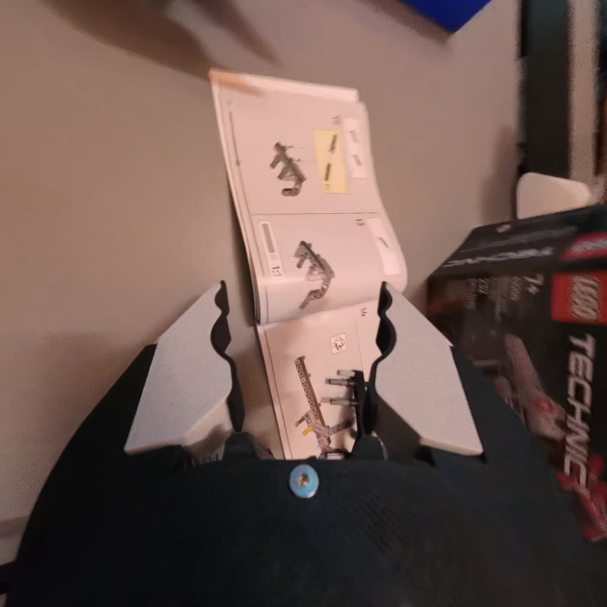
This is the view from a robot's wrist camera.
Q: The point at <538, 170> is it farther from camera than the point at <447, 100>?
A. No
B. Yes
A: B
Q: Depth to the point at <543, 381>, please.
A. 9.1cm
B. 4.9cm
C. 2.6cm
D. 17.1cm
A: D
Q: Using depth, how far is the point at <543, 381> from the point at <447, 100>?
A. 28.4cm
B. 19.1cm
A: A
